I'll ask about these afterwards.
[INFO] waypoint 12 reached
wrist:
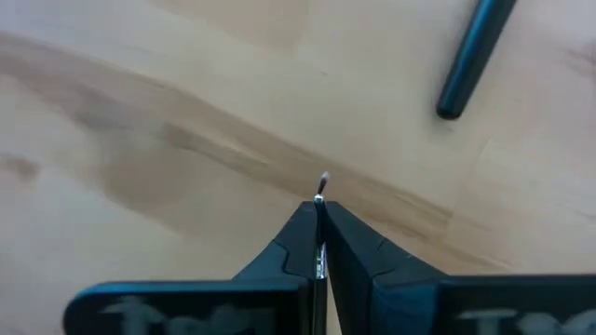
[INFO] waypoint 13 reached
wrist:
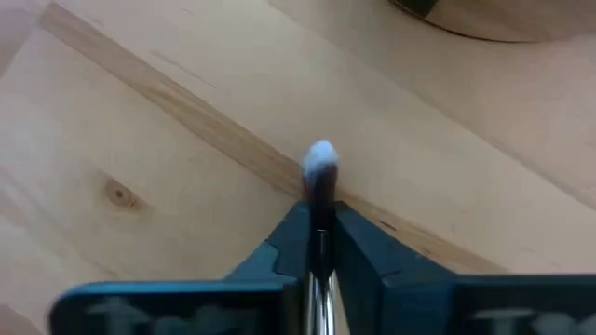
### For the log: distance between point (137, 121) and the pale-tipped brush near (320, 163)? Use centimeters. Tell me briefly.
My estimate is 7 cm.

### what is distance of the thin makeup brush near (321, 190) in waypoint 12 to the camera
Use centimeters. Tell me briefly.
The depth is 12 cm.

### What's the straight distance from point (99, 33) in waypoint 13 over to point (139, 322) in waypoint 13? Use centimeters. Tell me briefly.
~12 cm

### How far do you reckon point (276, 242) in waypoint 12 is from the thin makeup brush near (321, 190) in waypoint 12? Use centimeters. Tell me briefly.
I'd say 5 cm.

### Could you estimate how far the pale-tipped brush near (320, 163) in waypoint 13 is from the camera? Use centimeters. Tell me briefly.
Its depth is about 10 cm.

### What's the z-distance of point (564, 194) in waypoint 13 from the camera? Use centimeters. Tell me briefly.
That's 10 cm.

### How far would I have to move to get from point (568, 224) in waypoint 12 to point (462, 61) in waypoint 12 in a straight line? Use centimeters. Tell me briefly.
Straight line: 7 cm.

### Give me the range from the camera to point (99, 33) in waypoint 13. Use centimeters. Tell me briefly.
11 cm.

